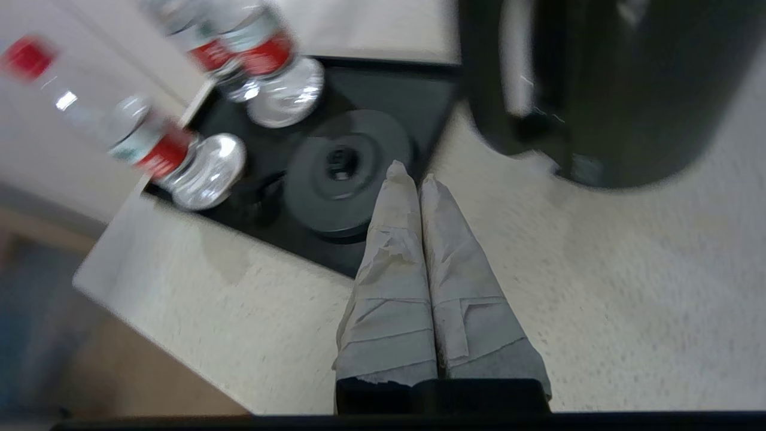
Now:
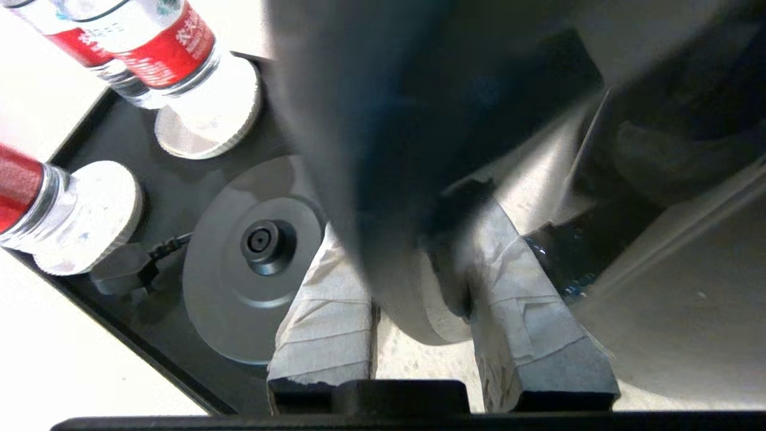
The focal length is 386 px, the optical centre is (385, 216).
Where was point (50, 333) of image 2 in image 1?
[190, 251]
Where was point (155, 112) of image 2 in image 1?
[246, 103]
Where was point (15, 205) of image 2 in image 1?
[180, 153]
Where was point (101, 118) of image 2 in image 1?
[205, 114]
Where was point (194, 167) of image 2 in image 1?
[280, 133]
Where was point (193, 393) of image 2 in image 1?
[299, 260]
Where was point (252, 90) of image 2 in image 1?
[318, 79]
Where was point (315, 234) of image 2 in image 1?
[371, 151]
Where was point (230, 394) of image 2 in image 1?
[323, 257]
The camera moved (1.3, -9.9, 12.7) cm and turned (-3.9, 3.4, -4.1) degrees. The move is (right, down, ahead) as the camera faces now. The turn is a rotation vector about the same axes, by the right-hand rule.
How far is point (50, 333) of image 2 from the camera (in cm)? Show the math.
In image 1: (190, 251)
Lens distortion: small
Without the rotation = (190, 251) rotated by (3.9, -3.4, 4.1) degrees = (160, 210)
Disparity in y = 210 - 333 = -123 px
Pixels from centre = 210 - 216 = -6 px
Depth = (focal length · move down - pixels from centre · move ahead) / disparity = (386 · (-9.9) - (-6) · 12.7) / (-123) = (-3821.4 - (-76.2)) / (-123) = -3745.2 / (-123) = 30.4 cm
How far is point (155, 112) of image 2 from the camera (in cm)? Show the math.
In image 1: (246, 103)
Lens distortion: small
Without the rotation = (246, 103) rotated by (3.9, -3.4, 4.1) degrees = (226, 60)
Disparity in x = 226 - 155 = 71 px
Pixels from centre = 226 - 385 = -159 px
Depth = (focal length · move right - pixels from centre · move ahead) / disparity = (386 · 1.3 - (-159) · 12.7) / 71 = (501.8 - (-2019.3)) / 71 = 2521.1 / 71 = 35.5 cm
